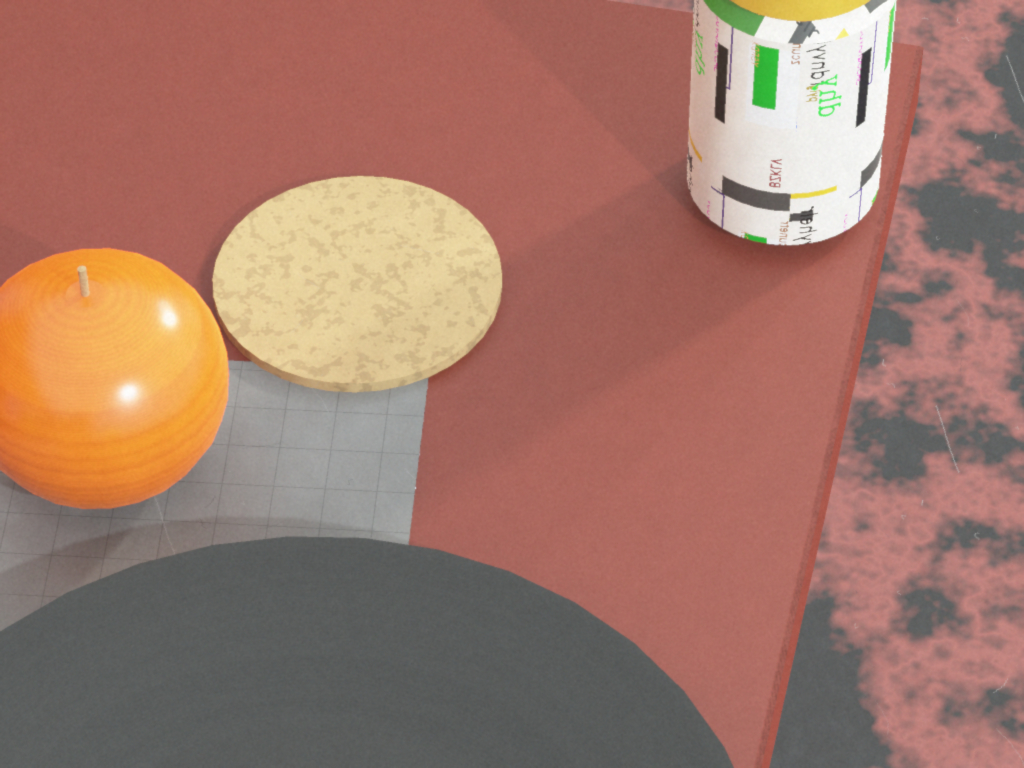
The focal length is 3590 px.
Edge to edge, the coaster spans 4in.
